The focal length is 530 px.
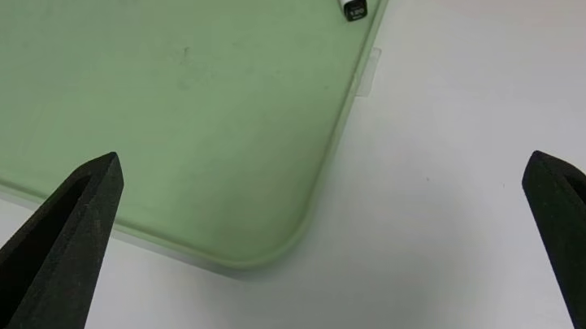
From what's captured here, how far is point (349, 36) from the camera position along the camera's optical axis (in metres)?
0.298

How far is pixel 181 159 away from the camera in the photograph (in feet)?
0.939

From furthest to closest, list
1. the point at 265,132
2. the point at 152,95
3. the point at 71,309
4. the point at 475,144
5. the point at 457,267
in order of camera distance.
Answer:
the point at 152,95
the point at 265,132
the point at 475,144
the point at 457,267
the point at 71,309

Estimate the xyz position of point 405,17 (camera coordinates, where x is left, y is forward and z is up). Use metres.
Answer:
(-0.062, 0.298, 0.081)

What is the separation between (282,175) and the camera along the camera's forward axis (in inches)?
10.69

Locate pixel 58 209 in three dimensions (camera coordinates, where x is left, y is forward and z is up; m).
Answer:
(0.044, 0.098, -0.008)

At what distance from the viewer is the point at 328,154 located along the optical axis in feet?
0.882

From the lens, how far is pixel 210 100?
0.298 m

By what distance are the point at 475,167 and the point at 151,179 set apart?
0.167 meters

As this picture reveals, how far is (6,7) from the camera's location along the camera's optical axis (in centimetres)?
35.9

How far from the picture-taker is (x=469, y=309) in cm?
23.1

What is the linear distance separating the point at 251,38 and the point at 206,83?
37mm

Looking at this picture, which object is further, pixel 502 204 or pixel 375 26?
pixel 375 26

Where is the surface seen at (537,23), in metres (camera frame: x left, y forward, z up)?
(-0.127, 0.282, 0.073)

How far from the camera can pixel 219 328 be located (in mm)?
247

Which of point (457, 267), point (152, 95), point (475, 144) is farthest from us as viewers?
point (152, 95)

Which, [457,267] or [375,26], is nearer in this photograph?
[457,267]

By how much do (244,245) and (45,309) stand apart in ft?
0.599

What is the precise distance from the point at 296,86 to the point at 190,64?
0.218 ft

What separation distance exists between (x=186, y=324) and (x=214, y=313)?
1.5 centimetres

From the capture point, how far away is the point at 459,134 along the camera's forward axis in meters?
0.265

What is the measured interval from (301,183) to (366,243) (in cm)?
4.5

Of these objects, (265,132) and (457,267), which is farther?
(265,132)
